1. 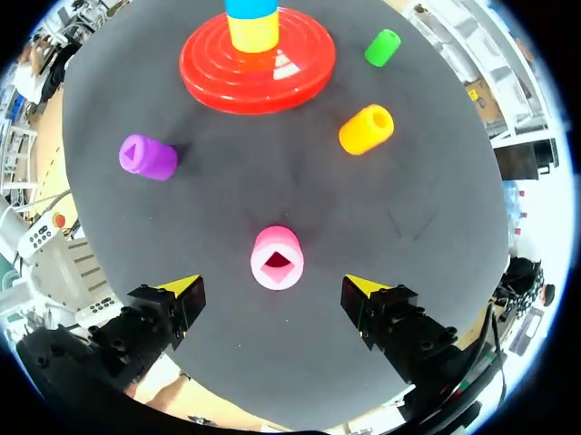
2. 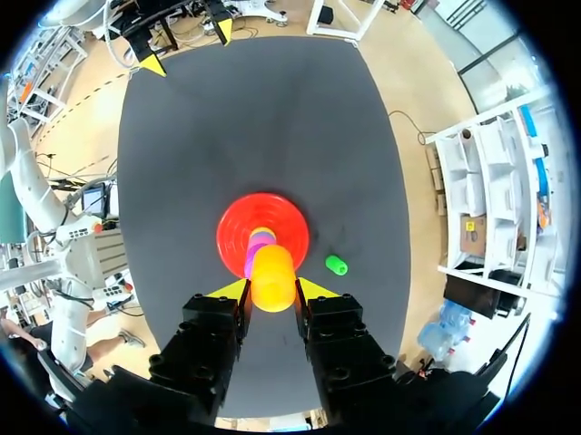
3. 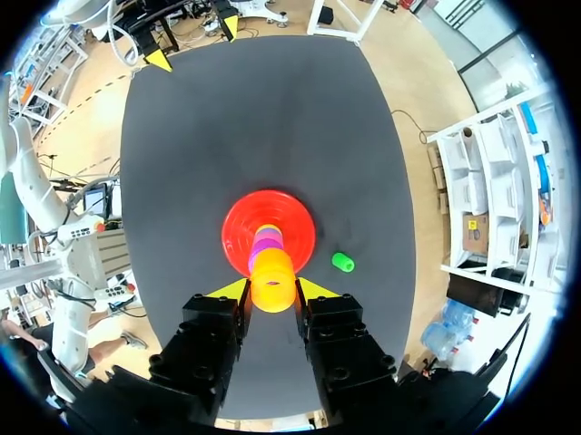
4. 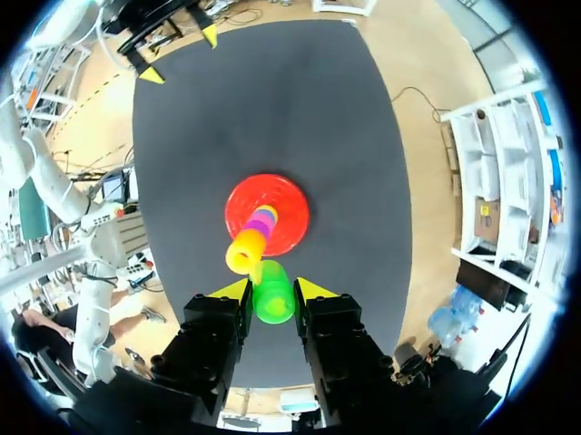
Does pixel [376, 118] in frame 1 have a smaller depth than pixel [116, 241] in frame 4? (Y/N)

Y.

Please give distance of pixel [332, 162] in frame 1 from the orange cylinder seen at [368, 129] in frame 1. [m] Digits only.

0.051

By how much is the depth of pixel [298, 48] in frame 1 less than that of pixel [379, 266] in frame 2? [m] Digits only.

0.239

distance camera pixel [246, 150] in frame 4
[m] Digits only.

0.386

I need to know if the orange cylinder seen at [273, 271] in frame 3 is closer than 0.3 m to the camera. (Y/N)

Y.

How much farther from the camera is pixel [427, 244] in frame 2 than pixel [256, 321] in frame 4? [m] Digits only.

0.730

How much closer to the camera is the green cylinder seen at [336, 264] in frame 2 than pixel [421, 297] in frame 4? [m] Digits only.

0.856

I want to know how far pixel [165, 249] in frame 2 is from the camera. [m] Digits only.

0.345

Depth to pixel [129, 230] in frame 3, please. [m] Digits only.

0.337

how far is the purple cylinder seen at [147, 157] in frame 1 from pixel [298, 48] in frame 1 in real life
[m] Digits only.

0.173

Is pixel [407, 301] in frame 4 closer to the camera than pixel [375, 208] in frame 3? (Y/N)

N.

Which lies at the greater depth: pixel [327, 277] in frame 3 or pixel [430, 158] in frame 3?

pixel [430, 158] in frame 3

